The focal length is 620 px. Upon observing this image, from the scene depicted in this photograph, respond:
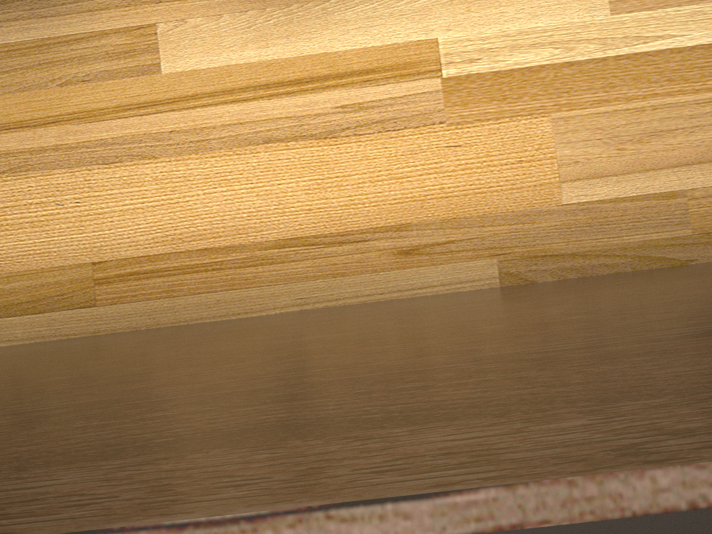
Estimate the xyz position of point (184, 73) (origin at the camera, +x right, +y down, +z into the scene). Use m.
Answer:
(-0.35, -0.34, 1.27)

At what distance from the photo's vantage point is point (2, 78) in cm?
128

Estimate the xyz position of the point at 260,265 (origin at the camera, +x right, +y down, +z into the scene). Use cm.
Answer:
(-20, 5, 126)

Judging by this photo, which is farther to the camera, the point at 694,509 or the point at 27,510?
the point at 27,510

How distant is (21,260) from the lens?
127 cm

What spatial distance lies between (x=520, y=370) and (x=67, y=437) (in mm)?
342

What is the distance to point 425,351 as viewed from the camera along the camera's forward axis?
62 centimetres

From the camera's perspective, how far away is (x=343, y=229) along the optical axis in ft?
4.12

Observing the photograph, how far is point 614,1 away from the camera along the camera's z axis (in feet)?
4.08

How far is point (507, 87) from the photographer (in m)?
1.25

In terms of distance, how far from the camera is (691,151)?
1.24m

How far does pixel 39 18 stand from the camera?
1.28 m

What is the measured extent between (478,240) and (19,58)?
1.02 meters

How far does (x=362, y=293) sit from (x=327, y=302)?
2.9 inches

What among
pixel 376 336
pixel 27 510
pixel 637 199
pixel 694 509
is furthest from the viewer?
pixel 637 199

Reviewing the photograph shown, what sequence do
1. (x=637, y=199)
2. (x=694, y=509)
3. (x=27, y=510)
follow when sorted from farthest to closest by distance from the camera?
(x=637, y=199) → (x=27, y=510) → (x=694, y=509)

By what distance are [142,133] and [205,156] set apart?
0.45ft

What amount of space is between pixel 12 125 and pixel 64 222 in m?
0.23

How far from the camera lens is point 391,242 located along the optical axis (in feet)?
4.10

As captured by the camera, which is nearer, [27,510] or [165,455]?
[27,510]

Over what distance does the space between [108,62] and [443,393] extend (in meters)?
1.12

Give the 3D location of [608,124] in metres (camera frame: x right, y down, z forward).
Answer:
(0.51, -0.24, 1.24)
